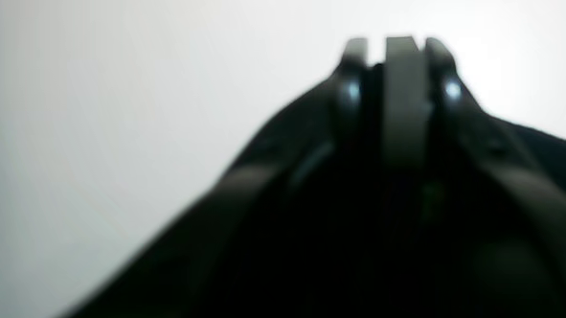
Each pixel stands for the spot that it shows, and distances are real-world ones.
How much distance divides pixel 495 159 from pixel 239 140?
15.9 cm

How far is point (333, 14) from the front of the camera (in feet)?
0.80

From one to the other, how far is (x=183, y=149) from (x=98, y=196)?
3.8cm

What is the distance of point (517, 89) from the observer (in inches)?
8.49

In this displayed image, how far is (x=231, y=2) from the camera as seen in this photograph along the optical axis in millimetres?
257

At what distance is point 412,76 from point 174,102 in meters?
0.16

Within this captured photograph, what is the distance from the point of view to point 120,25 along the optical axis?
0.26 m

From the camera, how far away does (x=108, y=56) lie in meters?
0.26

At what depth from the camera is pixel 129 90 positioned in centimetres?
25.1

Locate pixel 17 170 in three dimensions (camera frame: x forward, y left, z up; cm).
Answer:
(24.8, 11.0, -0.4)

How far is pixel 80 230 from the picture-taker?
234 mm

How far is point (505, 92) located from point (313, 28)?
0.09 meters

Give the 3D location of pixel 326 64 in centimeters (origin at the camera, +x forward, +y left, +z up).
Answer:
(23.7, -2.0, 4.3)

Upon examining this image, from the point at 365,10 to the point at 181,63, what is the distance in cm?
9.0

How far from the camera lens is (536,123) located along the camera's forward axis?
0.688ft

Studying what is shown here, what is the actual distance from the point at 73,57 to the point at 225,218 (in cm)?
21.4

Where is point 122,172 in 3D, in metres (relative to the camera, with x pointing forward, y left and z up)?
(0.239, 0.066, -0.005)

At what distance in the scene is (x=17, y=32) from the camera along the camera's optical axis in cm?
27.2
